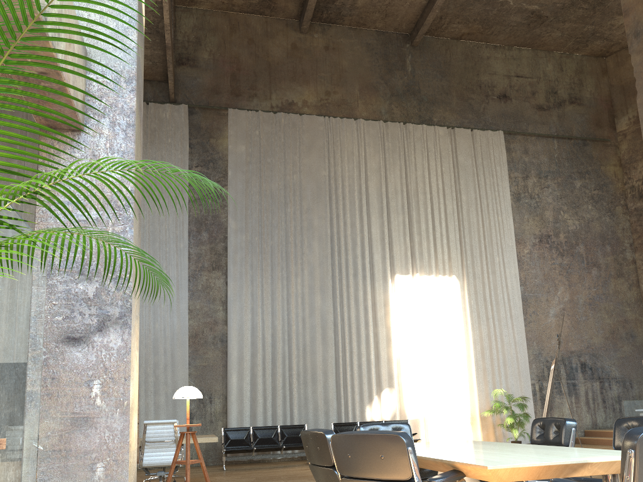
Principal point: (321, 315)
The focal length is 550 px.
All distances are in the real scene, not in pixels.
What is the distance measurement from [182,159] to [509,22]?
9876 millimetres

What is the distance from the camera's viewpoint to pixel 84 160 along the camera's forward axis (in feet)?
14.4

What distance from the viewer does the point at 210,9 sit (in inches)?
567

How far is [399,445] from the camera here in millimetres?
2984

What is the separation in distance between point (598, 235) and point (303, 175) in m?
8.69

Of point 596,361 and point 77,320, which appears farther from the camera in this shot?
point 596,361

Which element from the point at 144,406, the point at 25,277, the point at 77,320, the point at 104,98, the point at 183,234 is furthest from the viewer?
the point at 25,277

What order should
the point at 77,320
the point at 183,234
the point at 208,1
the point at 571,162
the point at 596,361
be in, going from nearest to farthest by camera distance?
the point at 77,320
the point at 183,234
the point at 208,1
the point at 596,361
the point at 571,162

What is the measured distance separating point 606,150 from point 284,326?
36.9 ft

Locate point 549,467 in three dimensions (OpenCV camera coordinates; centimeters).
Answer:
(118, 79, 287)

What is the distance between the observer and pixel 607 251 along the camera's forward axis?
15802 mm

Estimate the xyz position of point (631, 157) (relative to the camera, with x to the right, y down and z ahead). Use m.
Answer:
(9.16, -4.68, 16.31)

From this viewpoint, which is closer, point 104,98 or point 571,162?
point 104,98

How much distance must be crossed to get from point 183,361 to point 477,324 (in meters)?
7.43

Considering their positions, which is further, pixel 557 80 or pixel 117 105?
pixel 557 80

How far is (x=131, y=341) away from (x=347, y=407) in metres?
9.29

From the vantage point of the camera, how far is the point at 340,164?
46.8ft

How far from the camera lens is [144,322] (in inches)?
489

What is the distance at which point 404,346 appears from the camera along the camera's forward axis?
45.0 ft

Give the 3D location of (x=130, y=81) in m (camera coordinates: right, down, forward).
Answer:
(-1.59, -1.95, 4.59)

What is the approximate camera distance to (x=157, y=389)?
12.2 m

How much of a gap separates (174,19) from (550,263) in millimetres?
11740

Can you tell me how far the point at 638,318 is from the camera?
51.2 feet
